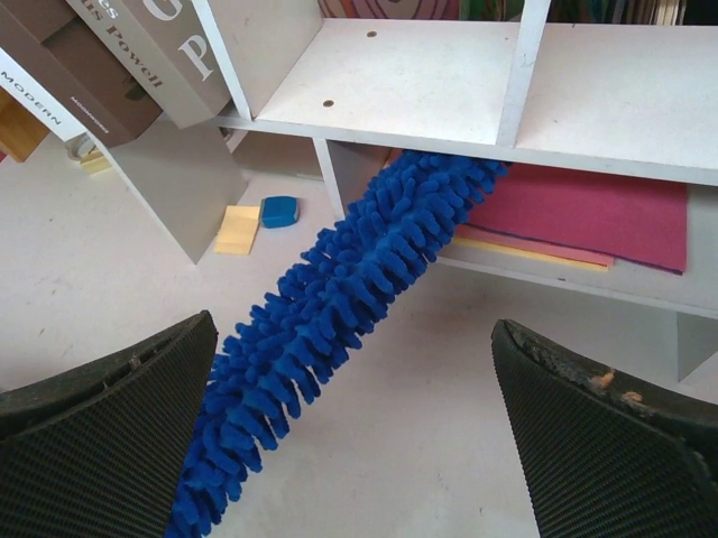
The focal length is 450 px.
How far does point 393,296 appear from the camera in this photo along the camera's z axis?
28.0 centimetres

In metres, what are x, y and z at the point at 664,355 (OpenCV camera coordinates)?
(0.297, 0.080, 0.426)

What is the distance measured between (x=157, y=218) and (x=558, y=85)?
0.429 m

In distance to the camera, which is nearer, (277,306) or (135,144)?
(277,306)

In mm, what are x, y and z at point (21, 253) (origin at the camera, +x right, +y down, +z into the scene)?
(-498, -29, 652)

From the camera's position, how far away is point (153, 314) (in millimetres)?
551

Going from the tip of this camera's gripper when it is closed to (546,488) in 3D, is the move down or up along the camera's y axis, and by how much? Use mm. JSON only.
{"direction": "down", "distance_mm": 35}

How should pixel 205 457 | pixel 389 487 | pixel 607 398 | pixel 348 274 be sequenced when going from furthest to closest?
1. pixel 389 487
2. pixel 348 274
3. pixel 205 457
4. pixel 607 398

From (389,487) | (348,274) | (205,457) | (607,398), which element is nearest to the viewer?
(607,398)

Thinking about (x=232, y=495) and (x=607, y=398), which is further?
(x=232, y=495)

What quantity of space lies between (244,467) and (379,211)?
0.594ft

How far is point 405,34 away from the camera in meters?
0.361

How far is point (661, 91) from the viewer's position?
27.6 cm

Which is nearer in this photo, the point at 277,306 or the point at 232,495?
the point at 232,495

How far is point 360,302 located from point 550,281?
0.178m

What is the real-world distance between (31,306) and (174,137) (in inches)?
12.38

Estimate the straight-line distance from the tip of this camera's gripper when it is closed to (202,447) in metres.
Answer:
0.153

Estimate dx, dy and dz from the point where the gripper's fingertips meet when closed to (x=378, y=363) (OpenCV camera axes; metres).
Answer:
(0.023, 0.078, 0.319)

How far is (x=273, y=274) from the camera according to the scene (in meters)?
0.558

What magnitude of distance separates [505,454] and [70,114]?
445mm

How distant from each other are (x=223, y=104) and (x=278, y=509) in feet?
1.139

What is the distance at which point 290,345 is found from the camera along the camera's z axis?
0.865 ft

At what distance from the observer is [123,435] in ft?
0.301

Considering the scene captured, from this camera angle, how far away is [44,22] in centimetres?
26.3

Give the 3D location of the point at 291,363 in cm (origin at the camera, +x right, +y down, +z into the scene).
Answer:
(-3.9, 5.2, 25.7)

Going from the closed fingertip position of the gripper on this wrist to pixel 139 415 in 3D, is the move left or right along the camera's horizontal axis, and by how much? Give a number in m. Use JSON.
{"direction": "left", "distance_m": 0.047}

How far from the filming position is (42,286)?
60.8cm
